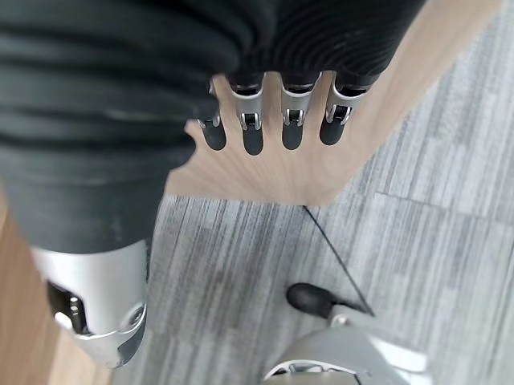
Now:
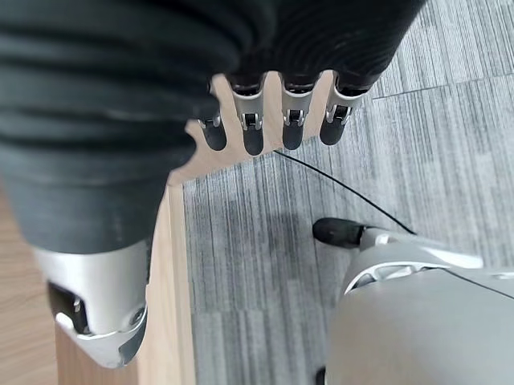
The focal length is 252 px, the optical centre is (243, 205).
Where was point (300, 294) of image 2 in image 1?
[234, 345]
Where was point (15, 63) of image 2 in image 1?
on the gripper
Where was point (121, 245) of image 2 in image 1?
on the gripper
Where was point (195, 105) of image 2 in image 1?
on the gripper
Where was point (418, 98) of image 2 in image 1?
[417, 210]
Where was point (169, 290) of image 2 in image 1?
hidden
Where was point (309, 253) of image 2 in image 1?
[258, 310]
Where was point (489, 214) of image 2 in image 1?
[430, 344]
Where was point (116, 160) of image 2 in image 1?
on the gripper
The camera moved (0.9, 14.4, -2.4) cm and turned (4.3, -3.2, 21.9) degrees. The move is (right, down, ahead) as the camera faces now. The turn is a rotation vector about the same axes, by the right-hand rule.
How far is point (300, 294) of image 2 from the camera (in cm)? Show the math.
In image 1: (234, 345)
Lens distortion: small
With the camera's turn undone = (234, 345) rotated by (-4.3, 3.2, -21.9) degrees = (307, 361)
Shift in y = 361 − 294 = 67 px
Pixels from centre = 361 − 205 = 156 px
Depth = (focal length × move down − pixels from centre × move ahead) / shift = (252 × 14.4 − 156 × (-2.4)) / 67 = (3628.8 − (-374.4)) / 67 = 4003.2 / 67 = 59.7 cm
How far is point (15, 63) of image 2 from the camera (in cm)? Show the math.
In image 1: it moves with the camera, so can't triangulate
Depth by eye ≈ 3.7 cm
